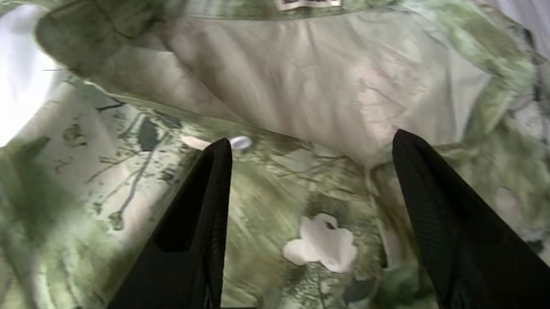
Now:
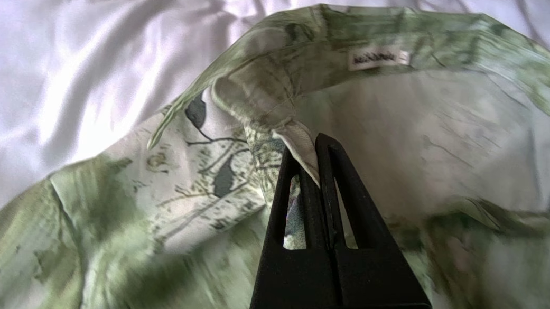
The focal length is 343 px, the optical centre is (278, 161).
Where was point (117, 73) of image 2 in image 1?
[2, 26]
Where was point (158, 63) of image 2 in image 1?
hidden
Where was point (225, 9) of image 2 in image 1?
out of view
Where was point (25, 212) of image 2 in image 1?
out of view
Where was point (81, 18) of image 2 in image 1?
out of view
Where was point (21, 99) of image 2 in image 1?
out of view
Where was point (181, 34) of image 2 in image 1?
out of view
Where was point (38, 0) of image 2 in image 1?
out of view
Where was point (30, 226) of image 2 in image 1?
out of view
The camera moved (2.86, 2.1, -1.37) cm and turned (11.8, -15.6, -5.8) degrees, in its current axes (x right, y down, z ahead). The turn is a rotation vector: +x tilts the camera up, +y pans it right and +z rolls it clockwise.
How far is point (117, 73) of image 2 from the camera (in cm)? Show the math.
Match in image 1: (2, 26)
Lens distortion: small
Without the rotation = (2, 26) rotated by (-11.8, 15.6, 5.8) degrees = (149, 99)
Parallax in x = 149 - 117 = 32 px
Pixels from centre = 149 - 278 = -129 px
Depth = (focal length * move right - pixels from centre * move ahead) / parallax = (343 * 2.86 - (-129) * (-1.37)) / 32 = (980.98 - 176.73) / 32 = 804.25 / 32 = 25.1 cm
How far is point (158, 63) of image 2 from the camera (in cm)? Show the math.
Match in image 1: hidden, so can't triangulate
Estimated depth ~ 25.6 cm
